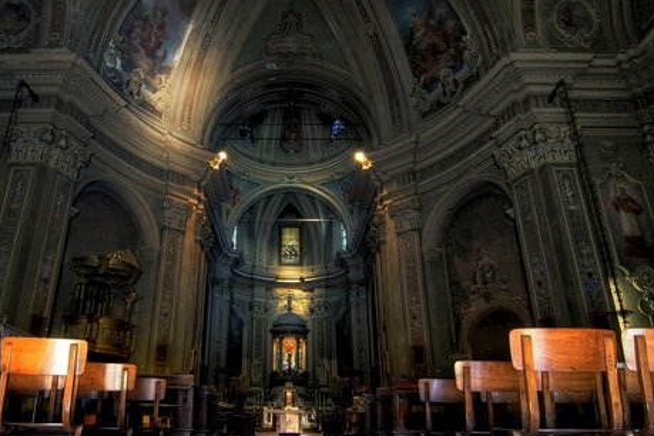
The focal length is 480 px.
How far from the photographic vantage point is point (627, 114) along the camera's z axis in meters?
8.93

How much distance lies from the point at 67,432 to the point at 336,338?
19.6m

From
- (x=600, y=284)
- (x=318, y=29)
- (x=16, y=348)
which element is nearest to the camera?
(x=16, y=348)

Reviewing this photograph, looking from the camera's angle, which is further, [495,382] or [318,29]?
[318,29]

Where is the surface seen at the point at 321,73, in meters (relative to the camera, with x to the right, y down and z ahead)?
(-0.18, -4.23, 13.95)

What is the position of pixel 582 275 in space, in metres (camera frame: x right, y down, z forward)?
(3.94, 0.89, 7.82)

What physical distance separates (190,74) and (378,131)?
202 inches

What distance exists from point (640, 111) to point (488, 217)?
3207 millimetres

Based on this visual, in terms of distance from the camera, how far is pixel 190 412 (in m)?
5.83

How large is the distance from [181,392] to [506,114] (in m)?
7.61

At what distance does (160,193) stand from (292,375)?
1288cm

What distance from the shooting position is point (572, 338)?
253 centimetres

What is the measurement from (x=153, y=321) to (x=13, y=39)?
20.3 feet

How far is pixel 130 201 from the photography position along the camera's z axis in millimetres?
10216

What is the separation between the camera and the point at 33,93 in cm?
832

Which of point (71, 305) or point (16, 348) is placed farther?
point (71, 305)

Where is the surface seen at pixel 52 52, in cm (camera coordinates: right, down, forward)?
(-514, -310, 853)

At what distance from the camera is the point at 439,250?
35.6 feet

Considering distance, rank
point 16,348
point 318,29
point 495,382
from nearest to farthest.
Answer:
point 16,348 < point 495,382 < point 318,29

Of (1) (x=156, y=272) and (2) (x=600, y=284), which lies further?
(1) (x=156, y=272)

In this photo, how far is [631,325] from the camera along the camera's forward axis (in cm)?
747

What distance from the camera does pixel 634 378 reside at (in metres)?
3.32

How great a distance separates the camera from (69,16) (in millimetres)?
8718
